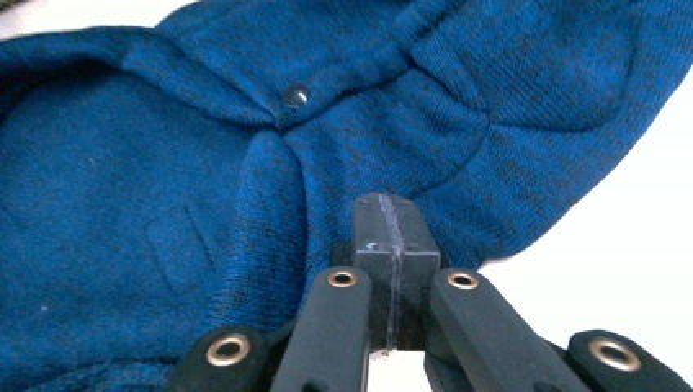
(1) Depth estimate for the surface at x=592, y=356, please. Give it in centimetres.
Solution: 5.5 centimetres
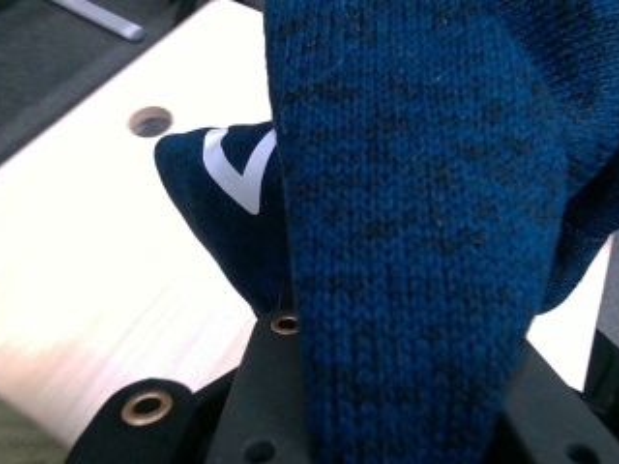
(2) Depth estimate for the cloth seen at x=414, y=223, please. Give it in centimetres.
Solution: 6.1 centimetres
